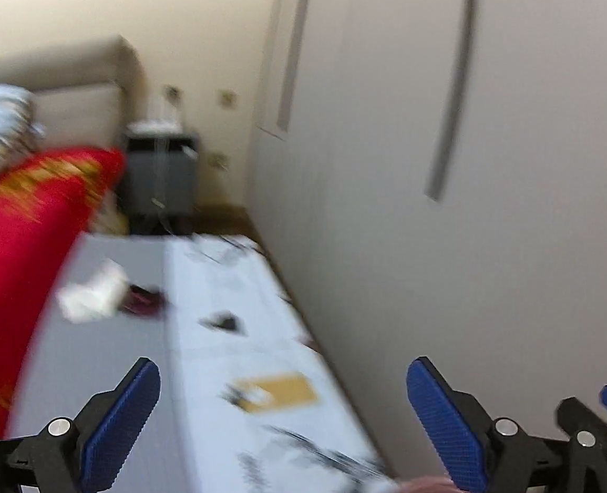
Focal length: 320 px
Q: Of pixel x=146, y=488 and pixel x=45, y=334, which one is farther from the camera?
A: pixel x=45, y=334
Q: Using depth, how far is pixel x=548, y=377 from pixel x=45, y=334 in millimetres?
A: 760 mm
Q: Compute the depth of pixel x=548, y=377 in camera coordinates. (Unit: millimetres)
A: 305 mm
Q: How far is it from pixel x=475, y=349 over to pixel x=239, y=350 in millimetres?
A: 375 mm
